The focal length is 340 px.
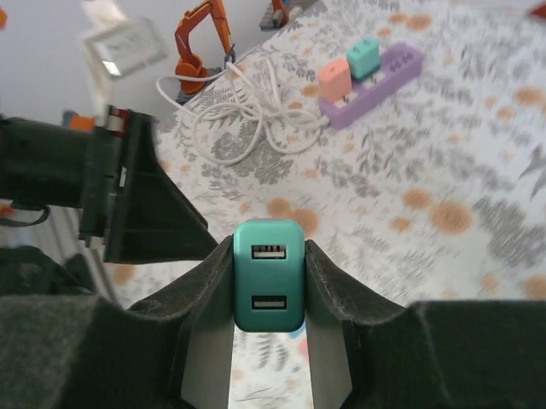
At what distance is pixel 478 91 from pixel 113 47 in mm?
445

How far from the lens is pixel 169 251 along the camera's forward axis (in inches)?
9.78

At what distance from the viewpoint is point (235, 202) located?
482 millimetres

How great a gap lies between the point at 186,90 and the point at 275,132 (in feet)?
0.947

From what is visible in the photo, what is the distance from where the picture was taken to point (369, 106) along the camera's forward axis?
48.4 centimetres

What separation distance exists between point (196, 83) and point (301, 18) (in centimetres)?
25.2

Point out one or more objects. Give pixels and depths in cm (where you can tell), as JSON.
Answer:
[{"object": "lilac strip", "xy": [371, 81], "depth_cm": 47.9}, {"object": "white cord", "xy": [248, 115]}, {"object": "teal USB plug", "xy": [269, 274], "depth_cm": 10.3}]

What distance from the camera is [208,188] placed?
1.681ft

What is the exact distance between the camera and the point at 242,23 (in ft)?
2.282

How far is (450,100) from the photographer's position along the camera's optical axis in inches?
17.80

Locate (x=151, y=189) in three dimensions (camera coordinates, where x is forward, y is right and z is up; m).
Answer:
(0.231, -0.085, 0.009)

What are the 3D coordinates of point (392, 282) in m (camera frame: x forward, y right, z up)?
(0.358, 0.126, -0.085)

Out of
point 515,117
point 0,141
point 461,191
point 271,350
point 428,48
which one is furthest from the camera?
point 428,48

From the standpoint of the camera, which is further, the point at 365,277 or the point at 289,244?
the point at 365,277

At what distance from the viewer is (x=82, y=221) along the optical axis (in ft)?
0.716

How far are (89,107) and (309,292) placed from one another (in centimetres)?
66.7

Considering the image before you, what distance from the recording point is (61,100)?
581 millimetres

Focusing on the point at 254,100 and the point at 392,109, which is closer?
the point at 392,109
